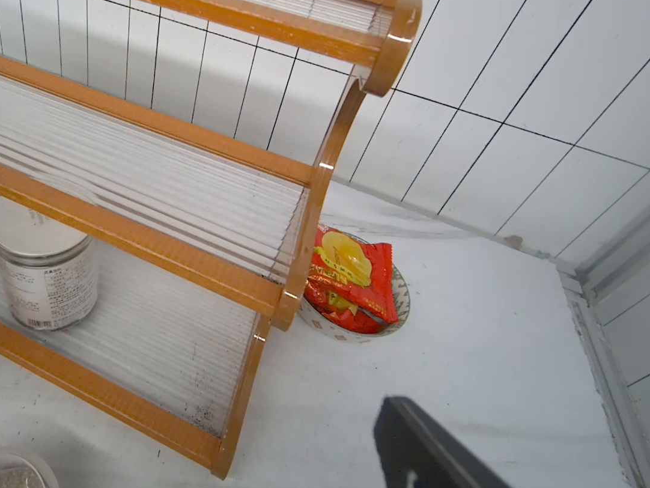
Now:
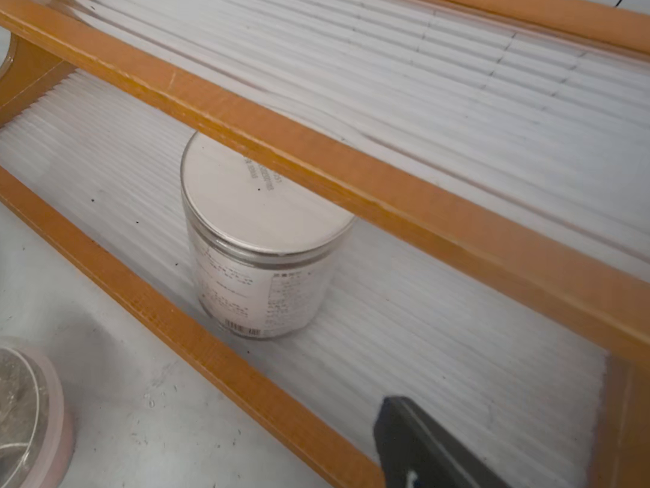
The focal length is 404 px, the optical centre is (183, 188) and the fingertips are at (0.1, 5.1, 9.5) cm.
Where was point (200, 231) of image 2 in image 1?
[0, 253]
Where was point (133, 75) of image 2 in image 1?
out of view
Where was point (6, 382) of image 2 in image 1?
out of view
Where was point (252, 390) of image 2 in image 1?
[44, 361]
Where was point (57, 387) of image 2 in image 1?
out of view
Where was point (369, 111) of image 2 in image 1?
[105, 186]
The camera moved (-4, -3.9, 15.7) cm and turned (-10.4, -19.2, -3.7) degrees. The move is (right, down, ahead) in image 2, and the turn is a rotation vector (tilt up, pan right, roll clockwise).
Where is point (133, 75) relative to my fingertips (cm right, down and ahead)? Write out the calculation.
In image 1: out of view, so can't triangulate
Estimated depth ≈ 17.4 cm
Right of the camera ≈ -2.1 cm
Down from the camera ≈ -4.5 cm
From the fingertips = (right, down, depth) - fingertips = (-2.1, -4.5, 17.4) - (0.1, 5.1, 9.5) = (-2.2, -9.6, 7.9) cm
If I closed now, would that point be between the fingertips? no
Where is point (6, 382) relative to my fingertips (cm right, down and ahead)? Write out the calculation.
In image 1: out of view, so can't triangulate
Estimated depth ≈ 20.4 cm
Right of the camera ≈ -8.9 cm
Down from the camera ≈ 9.2 cm
From the fingertips = (right, down, depth) - fingertips = (-8.9, 9.2, 20.4) - (0.1, 5.1, 9.5) = (-9.0, 4.1, 10.9) cm
If I closed now, would that point be between the fingertips? no
